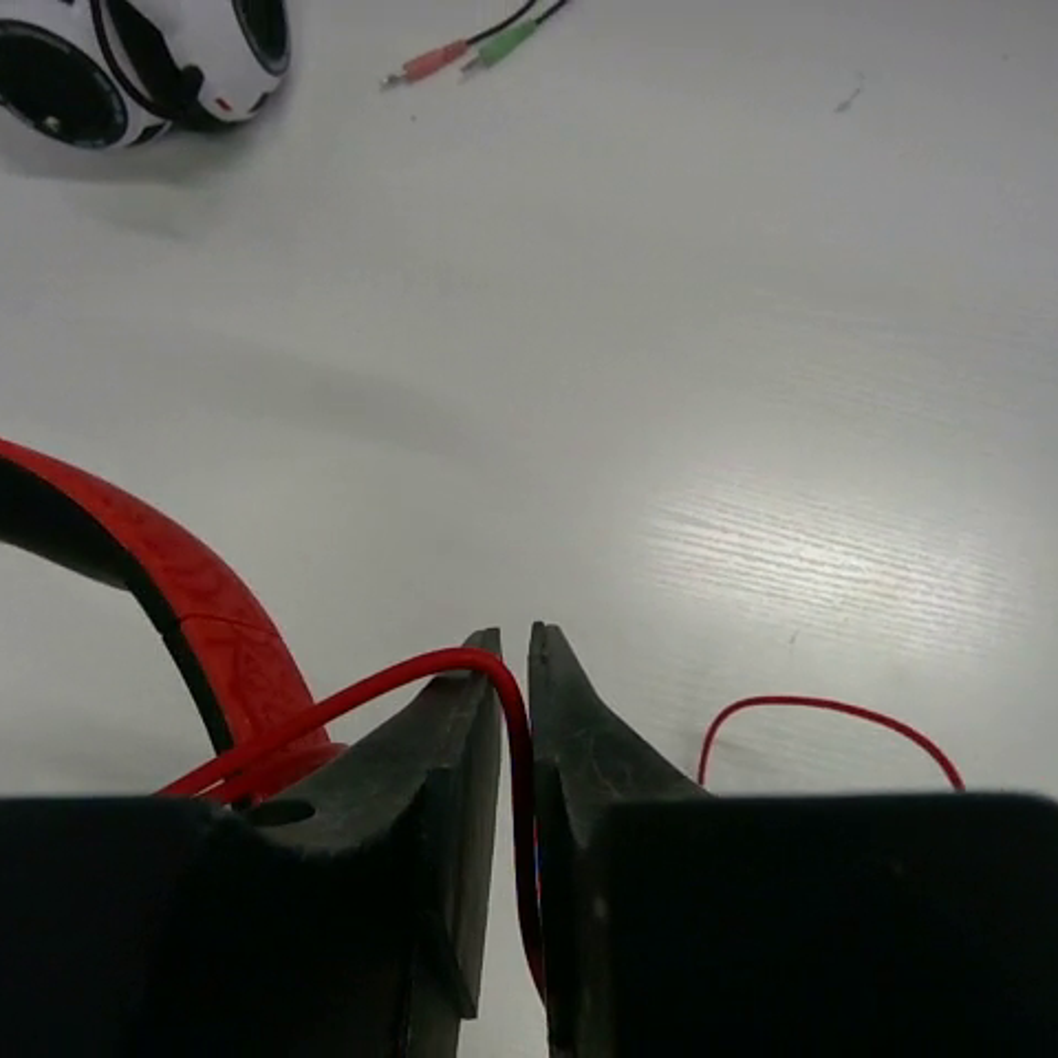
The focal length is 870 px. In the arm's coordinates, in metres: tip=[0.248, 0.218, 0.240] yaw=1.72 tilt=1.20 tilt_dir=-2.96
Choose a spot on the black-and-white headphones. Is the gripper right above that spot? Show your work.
Black-and-white headphones: pixel (98, 76)
Where the gripper would land: (580, 753)
Offset right in the image ≈ -0.205 m
Offset up in the image ≈ 0.288 m
Image right, in the arm's axes = (cos(yaw), sin(yaw)) = (cos(1.72), sin(1.72)) = (-0.149, 0.989)
Image up, in the arm's axes = (-sin(yaw), cos(yaw)) = (-0.989, -0.149)
Move = offset right * image right + offset up * image up = -0.205 * (-0.149, 0.989) + 0.288 * (-0.989, -0.149) = (-0.254, -0.246) m
Target = tip + move = (0.248, 0.218) + (-0.254, -0.246) = (-0.006, -0.028) m
Distance to move = sqrt((-0.254)^2 + (-0.246)^2) = 0.354 m
Lined up (within 0.02 m)? 0.354 >= 0.02, so no
